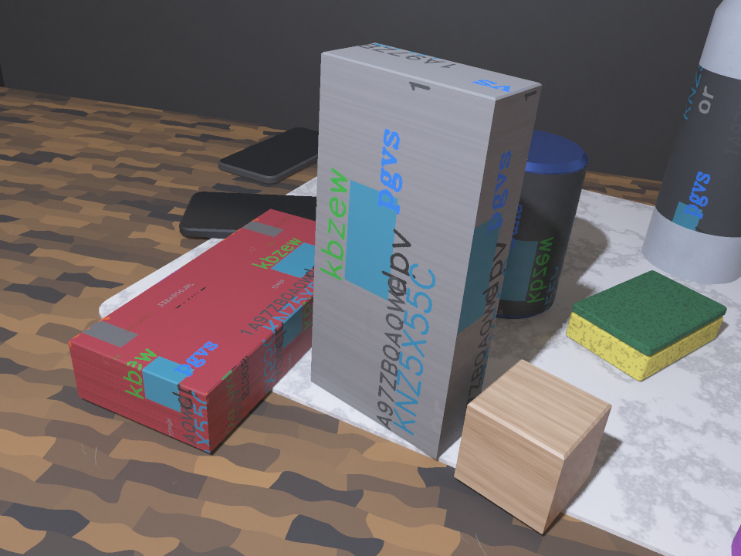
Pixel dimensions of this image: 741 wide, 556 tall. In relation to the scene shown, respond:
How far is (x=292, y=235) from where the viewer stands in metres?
0.452

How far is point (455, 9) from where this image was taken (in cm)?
87.5

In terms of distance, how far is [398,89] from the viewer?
270 mm

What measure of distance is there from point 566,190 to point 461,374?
15.1 cm

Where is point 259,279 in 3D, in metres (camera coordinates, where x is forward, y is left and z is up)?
(0.401, 0.066, -0.001)

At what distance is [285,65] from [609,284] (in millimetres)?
628

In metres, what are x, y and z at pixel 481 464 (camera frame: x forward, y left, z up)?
(0.311, -0.051, -0.086)

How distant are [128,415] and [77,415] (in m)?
0.028

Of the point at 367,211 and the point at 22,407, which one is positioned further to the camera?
the point at 22,407

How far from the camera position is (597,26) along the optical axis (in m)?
0.848

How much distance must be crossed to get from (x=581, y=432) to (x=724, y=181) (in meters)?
0.278

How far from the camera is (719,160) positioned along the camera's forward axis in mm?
472

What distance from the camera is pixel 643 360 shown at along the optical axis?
394 millimetres

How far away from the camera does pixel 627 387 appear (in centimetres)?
39.8

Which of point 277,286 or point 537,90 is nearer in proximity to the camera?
point 537,90

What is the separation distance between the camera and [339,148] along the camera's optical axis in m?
0.303

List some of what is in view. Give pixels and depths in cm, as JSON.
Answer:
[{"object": "block", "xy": [530, 442], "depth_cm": 28.6}, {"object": "phone", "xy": [275, 157], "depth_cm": 66.3}]

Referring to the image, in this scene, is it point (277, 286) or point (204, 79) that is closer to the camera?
point (277, 286)
